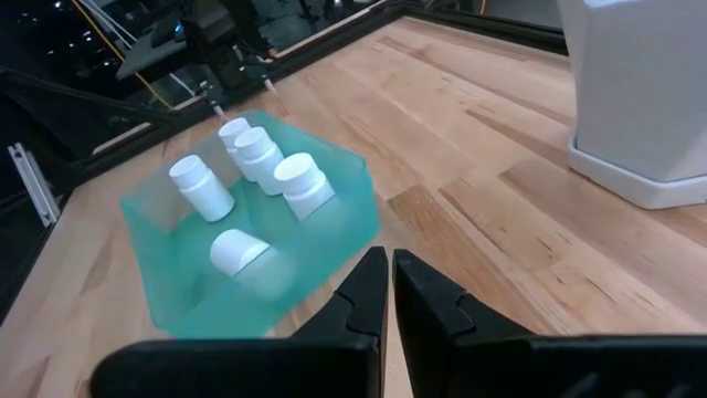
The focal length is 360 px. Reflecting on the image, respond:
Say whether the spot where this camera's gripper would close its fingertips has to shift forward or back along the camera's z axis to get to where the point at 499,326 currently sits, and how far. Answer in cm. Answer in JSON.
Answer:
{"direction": "back", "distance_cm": 4.9}

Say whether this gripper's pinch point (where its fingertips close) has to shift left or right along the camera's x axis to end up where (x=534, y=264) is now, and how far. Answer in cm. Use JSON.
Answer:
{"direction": "right", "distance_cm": 10.5}

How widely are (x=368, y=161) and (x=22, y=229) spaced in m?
0.623

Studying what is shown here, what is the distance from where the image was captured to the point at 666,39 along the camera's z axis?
171 mm

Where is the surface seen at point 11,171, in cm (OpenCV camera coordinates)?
(-61.8, -5.0, 62.3)

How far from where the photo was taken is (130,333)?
0.323 metres

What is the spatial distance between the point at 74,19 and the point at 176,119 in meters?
3.126

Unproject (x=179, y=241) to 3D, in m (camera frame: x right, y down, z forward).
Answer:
(-0.208, 0.047, 0.406)

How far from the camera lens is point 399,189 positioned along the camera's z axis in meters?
0.341

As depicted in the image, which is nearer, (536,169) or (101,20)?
(536,169)

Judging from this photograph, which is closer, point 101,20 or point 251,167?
point 251,167

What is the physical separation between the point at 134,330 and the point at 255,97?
0.477m

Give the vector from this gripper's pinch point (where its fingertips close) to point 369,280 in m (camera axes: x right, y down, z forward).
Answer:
(-0.008, 0.000, -0.028)

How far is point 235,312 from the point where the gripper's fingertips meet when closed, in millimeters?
173

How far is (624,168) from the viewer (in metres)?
0.238

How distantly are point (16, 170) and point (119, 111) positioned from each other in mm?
207

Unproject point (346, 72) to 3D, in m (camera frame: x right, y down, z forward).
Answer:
(-0.024, -0.222, 0.616)

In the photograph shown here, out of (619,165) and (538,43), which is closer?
(619,165)

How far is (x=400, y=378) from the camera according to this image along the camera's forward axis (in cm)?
21.2

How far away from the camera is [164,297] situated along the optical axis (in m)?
0.269

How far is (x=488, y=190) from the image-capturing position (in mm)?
299

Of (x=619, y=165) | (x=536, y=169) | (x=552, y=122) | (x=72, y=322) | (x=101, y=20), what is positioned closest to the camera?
(x=619, y=165)

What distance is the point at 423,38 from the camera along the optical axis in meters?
0.605

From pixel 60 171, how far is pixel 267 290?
62.9cm

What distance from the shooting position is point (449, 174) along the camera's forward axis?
33.2 cm

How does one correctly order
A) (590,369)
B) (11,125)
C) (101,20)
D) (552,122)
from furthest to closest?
(101,20)
(11,125)
(552,122)
(590,369)

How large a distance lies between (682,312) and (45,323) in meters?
0.551
